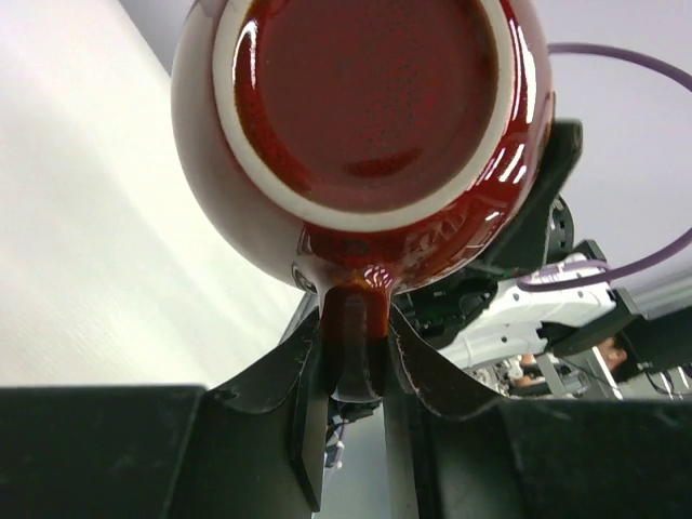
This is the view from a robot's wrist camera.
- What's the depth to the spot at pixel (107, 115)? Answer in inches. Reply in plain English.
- The estimated depth of the spot at pixel (107, 115) from the camera is 20.0 inches.
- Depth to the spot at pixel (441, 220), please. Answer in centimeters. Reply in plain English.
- Relative to the camera, the spot at pixel (441, 220) sits at a depth of 9.6 centimeters.
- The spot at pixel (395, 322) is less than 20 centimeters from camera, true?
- Yes.
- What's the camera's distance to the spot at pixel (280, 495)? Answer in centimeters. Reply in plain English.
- Seen from the camera, the spot at pixel (280, 495) lies at a depth of 7.3 centimeters.
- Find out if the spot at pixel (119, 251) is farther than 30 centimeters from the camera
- Yes.
